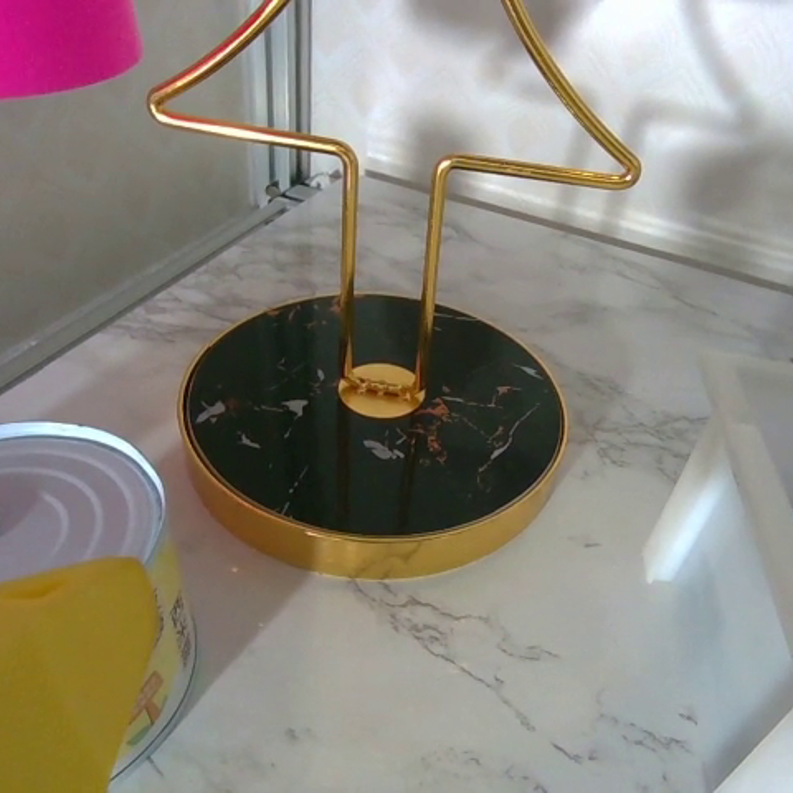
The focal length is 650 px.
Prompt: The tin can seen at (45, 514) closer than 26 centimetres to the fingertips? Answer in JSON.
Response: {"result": true}

